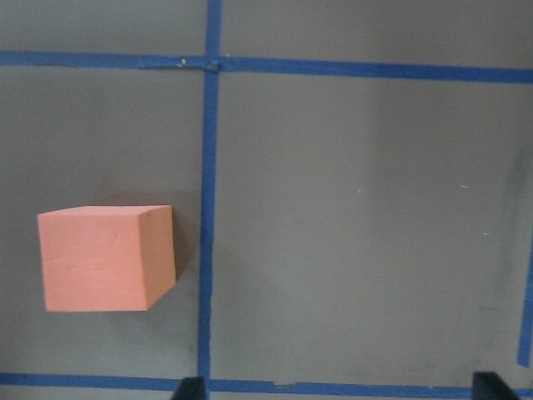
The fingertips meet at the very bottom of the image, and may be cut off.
To center the gripper on the orange block located at (107,256), go left or right?
Answer:
From what I can see, left.
Would moving the gripper 62 millimeters in its pointing direction leave it still before the orange block located at (107,256)?
Answer:
Yes.
Where is the orange block located at (107,256) vertically relative to where my hand is pointing, in the wrist camera image?
Answer:
Approximately 30 millimeters up.
